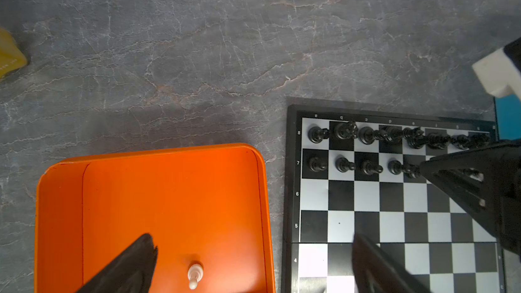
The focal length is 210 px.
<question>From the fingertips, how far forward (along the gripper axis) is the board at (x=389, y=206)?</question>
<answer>~11.7 cm</answer>
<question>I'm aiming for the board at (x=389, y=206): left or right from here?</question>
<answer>right</answer>
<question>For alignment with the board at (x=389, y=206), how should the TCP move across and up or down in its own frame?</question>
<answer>right: 16.1 cm / down: 10.5 cm</answer>
